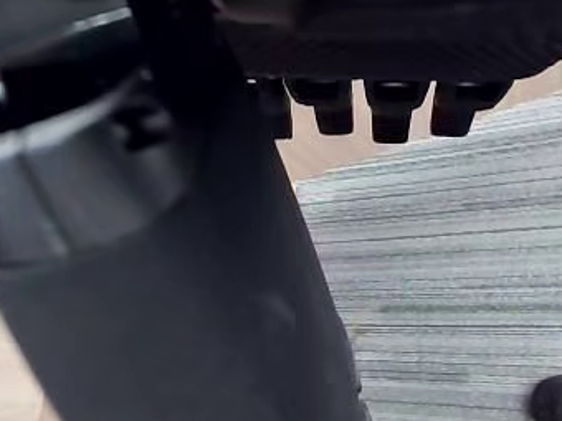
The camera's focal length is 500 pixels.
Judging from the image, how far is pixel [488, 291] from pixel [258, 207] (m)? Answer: It's about 0.583 m.
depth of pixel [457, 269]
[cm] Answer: Maybe 60.7 cm.
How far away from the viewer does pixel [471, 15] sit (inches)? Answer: Roughly 2.2 in.
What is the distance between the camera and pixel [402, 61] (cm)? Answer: I'd say 7.1 cm.
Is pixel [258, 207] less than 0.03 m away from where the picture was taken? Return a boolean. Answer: false
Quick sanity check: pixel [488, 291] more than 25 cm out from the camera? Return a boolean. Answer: true
